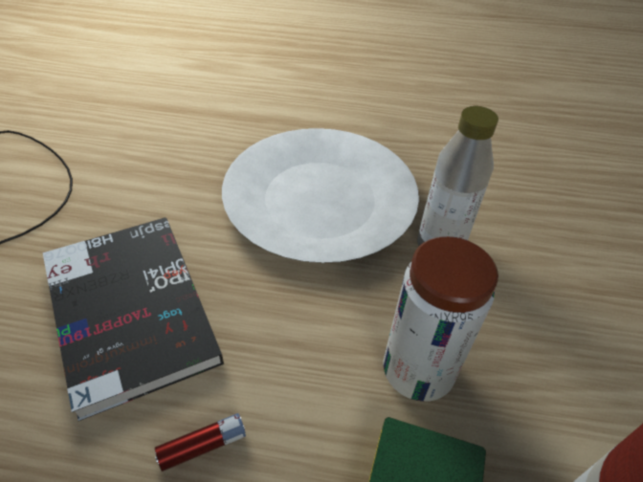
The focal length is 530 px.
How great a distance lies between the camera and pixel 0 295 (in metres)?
0.49

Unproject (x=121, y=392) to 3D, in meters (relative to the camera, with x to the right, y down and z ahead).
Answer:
(-0.155, 0.118, 0.410)

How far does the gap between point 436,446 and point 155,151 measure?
0.46 metres

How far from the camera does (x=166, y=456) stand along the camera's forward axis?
379 millimetres

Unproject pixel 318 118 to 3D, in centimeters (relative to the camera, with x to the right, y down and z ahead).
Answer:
(-0.4, -16.1, 69.4)

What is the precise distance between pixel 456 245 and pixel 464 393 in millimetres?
149

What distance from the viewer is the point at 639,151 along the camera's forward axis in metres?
0.67

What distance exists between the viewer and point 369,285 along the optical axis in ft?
1.68

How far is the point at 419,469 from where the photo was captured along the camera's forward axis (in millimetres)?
369

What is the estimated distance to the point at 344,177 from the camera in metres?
0.61

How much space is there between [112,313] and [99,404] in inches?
3.18

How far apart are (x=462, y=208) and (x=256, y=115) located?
1.080 ft

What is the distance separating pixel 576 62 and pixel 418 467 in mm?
698

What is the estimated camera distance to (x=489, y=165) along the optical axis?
0.46m

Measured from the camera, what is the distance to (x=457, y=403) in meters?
0.43

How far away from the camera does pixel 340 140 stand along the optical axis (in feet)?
2.09

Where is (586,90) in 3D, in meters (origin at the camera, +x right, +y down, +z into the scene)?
(0.378, -0.216, 0.763)

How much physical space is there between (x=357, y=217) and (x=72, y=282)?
287 mm
